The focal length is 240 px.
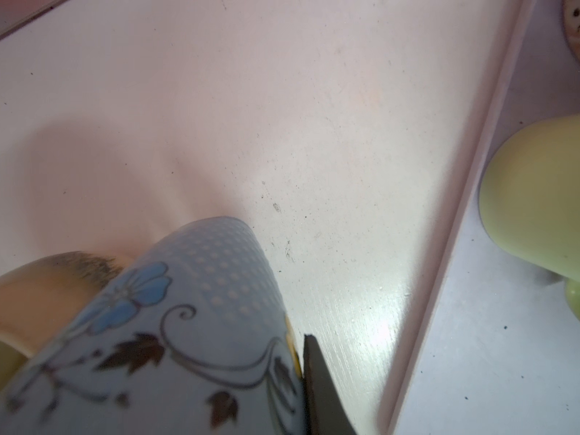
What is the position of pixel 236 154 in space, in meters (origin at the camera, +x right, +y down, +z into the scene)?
(-0.035, -0.039, 0.162)

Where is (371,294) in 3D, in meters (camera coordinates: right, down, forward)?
(0.058, 0.050, 0.172)

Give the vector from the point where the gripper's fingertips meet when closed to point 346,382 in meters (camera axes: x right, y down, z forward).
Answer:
(0.043, 0.069, 0.093)

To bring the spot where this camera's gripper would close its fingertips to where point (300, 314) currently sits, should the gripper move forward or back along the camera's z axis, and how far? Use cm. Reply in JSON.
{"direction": "forward", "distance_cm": 8.5}

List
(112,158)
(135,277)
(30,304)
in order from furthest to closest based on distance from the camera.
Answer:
(112,158), (30,304), (135,277)

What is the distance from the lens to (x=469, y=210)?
0.500 feet

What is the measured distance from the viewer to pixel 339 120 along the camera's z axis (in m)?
0.15

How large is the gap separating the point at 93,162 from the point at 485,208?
0.856ft

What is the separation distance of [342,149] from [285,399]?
0.430 ft

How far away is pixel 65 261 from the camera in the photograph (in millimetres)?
132

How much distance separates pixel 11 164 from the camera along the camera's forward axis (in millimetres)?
178

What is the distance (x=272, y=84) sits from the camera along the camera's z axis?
5.98 inches

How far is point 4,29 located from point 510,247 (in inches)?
14.06

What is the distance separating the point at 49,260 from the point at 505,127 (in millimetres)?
268

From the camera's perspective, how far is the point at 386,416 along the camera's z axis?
0.19m

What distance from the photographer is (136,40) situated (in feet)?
0.51

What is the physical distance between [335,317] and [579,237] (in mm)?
132

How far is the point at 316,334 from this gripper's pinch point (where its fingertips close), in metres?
0.10

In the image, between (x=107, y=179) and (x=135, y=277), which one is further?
(x=107, y=179)

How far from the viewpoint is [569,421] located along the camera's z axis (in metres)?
0.17

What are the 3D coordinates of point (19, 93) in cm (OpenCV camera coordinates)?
(-18.5, -8.0, 16.8)

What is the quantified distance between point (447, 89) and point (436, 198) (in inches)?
2.41

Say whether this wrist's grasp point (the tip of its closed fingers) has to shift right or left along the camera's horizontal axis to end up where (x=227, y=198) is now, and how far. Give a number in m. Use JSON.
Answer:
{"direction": "left", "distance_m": 0.043}

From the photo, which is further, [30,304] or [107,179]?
[107,179]

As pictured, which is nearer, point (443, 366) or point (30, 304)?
point (30, 304)

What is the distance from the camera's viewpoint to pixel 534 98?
0.14 m

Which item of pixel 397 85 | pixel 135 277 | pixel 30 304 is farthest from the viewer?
pixel 397 85
